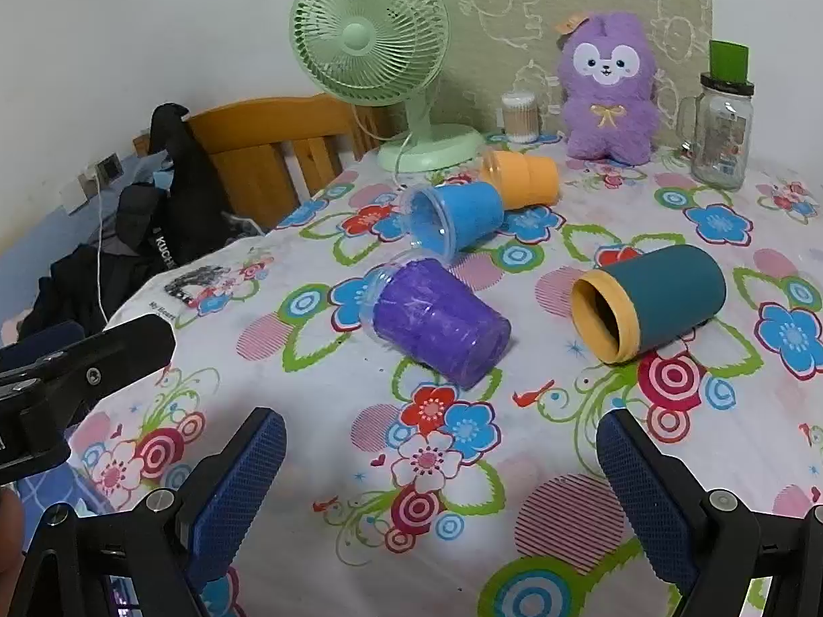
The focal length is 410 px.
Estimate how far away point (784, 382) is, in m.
0.216
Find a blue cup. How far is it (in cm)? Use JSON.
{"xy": [453, 219], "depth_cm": 35.2}
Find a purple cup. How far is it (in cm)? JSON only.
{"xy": [440, 321], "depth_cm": 25.0}
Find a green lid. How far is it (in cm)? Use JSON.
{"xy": [729, 61], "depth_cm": 33.2}
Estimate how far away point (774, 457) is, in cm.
18.0
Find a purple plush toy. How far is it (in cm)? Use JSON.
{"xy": [607, 88], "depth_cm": 45.9}
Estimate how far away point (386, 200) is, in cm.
52.0
